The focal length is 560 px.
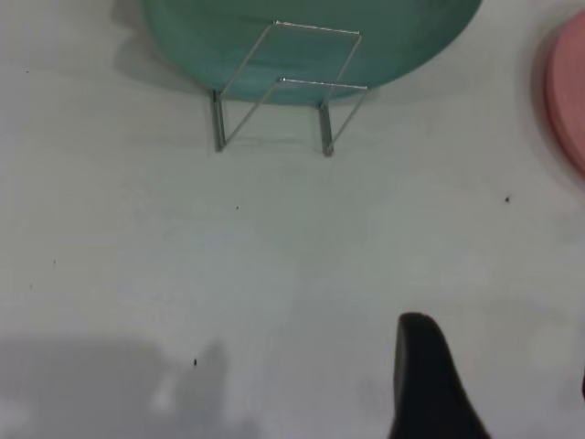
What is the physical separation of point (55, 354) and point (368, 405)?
8.29 inches

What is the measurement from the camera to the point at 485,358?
0.435 m

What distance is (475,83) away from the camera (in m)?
0.496

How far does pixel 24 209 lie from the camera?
0.356 m

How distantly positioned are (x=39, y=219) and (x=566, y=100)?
440 millimetres

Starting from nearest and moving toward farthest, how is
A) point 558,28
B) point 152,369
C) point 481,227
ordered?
point 152,369, point 481,227, point 558,28

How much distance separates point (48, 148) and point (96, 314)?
113 mm

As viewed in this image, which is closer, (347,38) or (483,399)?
(347,38)

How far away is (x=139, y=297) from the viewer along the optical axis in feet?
1.200

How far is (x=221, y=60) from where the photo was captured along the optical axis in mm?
385

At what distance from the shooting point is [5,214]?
35.2 cm

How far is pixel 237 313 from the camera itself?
38.3cm

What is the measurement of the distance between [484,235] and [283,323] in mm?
188

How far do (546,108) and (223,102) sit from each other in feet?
0.978

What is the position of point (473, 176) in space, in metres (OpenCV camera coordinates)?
(0.147, -0.041, 0.472)

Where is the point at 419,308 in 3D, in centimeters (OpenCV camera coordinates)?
(9.1, 6.3, 42.8)

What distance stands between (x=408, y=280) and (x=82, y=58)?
11.19 inches

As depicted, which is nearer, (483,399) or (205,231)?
(205,231)

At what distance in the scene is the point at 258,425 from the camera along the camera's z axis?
1.218 ft

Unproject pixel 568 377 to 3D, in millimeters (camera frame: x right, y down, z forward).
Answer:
(216, 121, 454)

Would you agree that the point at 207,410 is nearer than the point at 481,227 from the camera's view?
Yes

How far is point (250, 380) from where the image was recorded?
37.6cm

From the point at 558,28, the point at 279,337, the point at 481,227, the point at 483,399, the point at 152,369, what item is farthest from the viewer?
the point at 558,28
